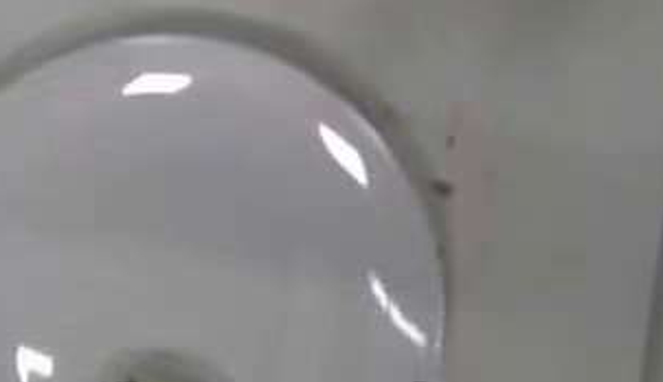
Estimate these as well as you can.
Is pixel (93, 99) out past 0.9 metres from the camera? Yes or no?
No
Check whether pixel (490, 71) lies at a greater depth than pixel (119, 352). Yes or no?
Yes
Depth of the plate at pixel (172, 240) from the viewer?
0.414 metres
